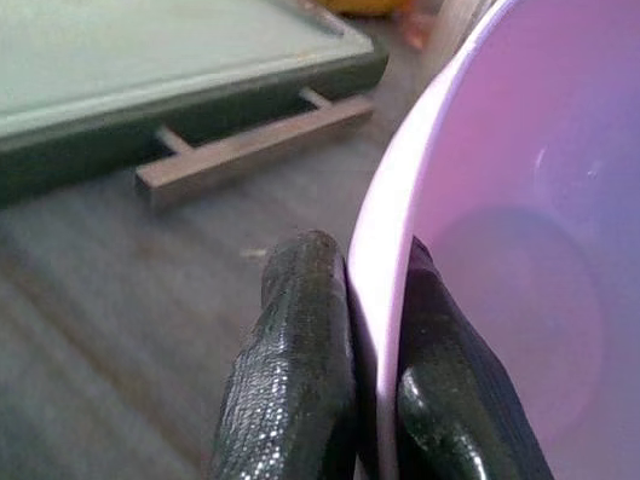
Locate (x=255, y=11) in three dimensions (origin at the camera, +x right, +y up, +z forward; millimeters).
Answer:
(-37, 131, 274)

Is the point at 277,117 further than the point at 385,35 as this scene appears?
No

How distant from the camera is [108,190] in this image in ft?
0.566

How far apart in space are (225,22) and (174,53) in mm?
52

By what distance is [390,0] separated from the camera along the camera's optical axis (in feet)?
1.230

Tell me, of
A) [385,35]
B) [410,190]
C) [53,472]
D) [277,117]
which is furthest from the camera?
[385,35]

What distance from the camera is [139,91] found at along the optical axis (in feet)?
0.613

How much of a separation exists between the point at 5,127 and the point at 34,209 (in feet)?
0.089

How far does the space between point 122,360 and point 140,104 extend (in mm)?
98

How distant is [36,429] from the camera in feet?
0.379

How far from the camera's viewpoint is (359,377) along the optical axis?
66mm

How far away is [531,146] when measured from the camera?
0.135m

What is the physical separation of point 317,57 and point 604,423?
204 millimetres

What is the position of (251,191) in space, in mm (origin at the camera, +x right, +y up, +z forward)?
(-27, 19, 194)

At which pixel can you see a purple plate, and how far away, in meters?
[535, 240], 0.146 meters

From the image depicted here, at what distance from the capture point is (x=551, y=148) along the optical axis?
0.452 feet

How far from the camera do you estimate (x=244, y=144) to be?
19.1 cm

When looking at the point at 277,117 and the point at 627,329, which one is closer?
the point at 627,329
